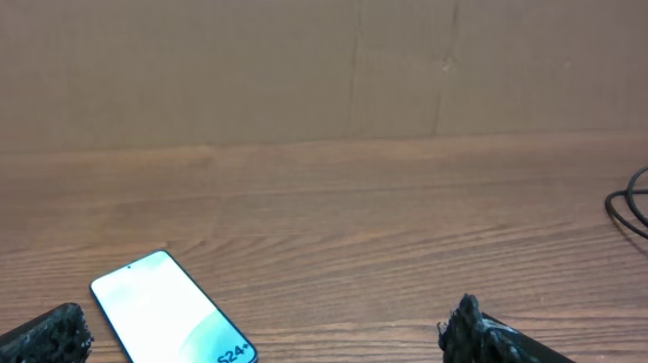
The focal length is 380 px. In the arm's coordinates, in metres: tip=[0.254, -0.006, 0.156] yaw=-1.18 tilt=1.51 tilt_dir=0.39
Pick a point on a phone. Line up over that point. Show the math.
Phone: pixel (191, 353)
Where the gripper would land: below the picture
Offset right in the picture ≈ -0.060 m
Offset up in the picture ≈ 0.112 m
Picture right, in the arm's axes = (cos(yaw), sin(yaw)) = (cos(-1.18), sin(-1.18)) = (0.381, -0.925)
Picture up, in the arm's axes = (-sin(yaw), cos(yaw)) = (0.925, 0.381)
Move = offset right · picture right + offset up · picture up = -0.060 · (0.381, -0.925) + 0.112 · (0.925, 0.381) = (0.081, 0.098) m
Target = tip + move = (0.254, -0.006) + (0.081, 0.098) = (0.335, 0.092) m
Length of the move = √(0.081² + 0.098²) = 0.127 m
Lined up to begin with (within 0.02 m)? 0.127 ≥ 0.02, so no
